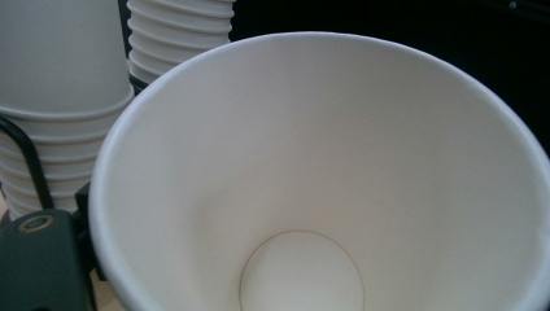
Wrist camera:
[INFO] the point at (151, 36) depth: 22.3cm
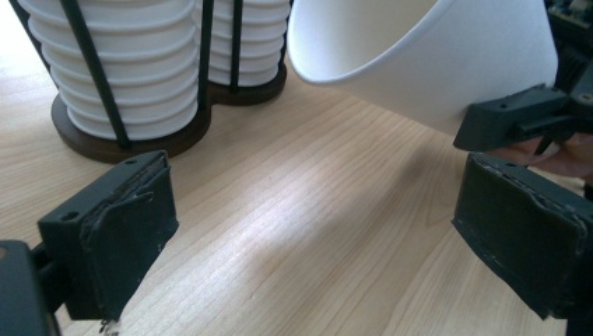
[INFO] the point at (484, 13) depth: 9.3cm
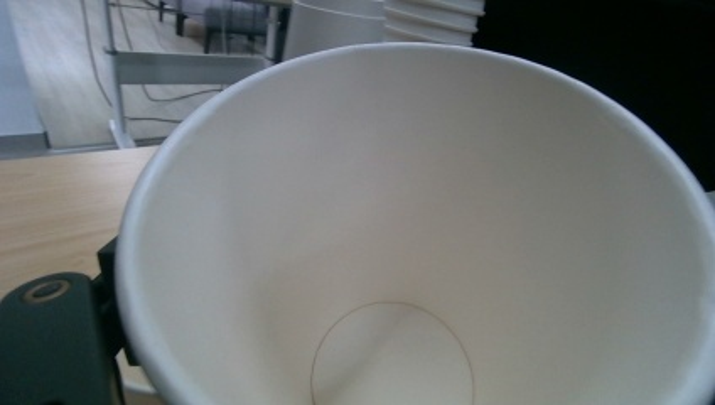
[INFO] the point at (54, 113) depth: 170.8cm
